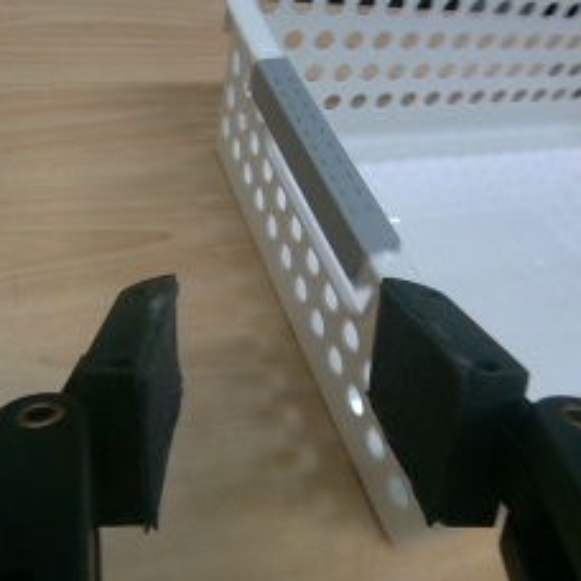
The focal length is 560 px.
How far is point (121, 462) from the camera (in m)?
0.078
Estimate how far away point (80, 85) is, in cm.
27.7
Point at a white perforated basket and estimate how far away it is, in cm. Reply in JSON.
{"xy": [551, 123], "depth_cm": 33.3}
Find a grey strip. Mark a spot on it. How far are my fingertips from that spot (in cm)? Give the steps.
Where the fingertips would meet: pixel (276, 316), depth ≈ 11.2 cm
Grey strip: pixel (347, 212), depth ≈ 13.7 cm
Ahead = object depth - fingertip depth = 13.7 - 11.2 = 2.5 cm
Right of the fingertips ≈ 2.0 cm
Down from the fingertips ≈ -2.5 cm
Distance = √(ahead² + right² + down²) = √(2.5² + 2.0² + (-2.5)²) = 4.1 cm
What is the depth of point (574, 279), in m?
0.262
